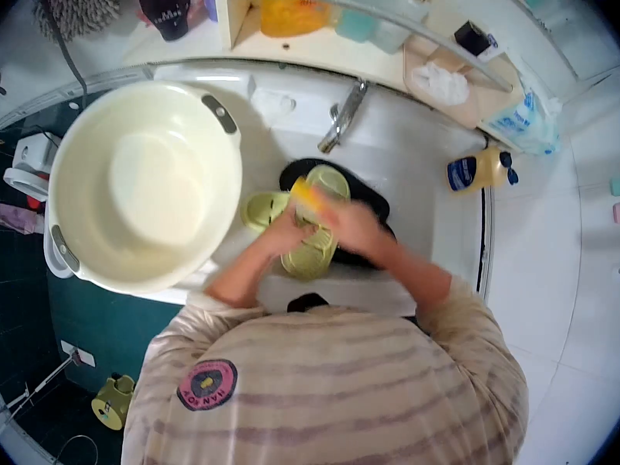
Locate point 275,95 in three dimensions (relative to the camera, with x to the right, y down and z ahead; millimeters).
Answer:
(-64, -263, 402)

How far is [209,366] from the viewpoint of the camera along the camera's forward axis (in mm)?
198

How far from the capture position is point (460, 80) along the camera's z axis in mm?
240

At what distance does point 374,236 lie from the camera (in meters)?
0.421

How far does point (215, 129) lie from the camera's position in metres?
0.316

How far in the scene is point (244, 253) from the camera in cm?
36.2

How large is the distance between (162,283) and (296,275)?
0.757ft

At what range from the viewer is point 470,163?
1.344 ft

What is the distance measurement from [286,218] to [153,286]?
0.251 metres

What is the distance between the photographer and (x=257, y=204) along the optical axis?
0.497m

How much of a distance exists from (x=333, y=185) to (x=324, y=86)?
0.205 m

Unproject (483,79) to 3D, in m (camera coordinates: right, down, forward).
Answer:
(0.257, -0.223, 0.224)

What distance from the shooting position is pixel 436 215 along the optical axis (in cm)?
52.5

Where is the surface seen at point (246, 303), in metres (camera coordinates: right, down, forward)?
(-0.095, 0.107, 0.340)

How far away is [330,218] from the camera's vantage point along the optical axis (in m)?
0.448
